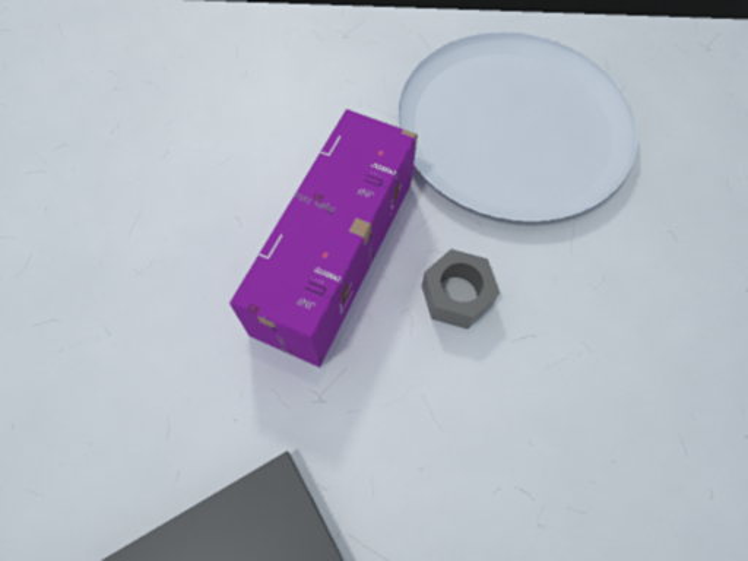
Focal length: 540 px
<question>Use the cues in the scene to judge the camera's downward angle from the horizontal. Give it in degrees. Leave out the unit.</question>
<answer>65</answer>
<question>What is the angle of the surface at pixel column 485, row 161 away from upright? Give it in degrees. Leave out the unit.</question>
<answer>90</answer>
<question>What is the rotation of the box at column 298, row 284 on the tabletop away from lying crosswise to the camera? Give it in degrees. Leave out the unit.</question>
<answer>66</answer>
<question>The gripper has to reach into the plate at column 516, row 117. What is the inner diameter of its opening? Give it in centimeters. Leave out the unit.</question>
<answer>13.5</answer>
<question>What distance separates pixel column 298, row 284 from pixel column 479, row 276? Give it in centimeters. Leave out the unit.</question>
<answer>9.0</answer>
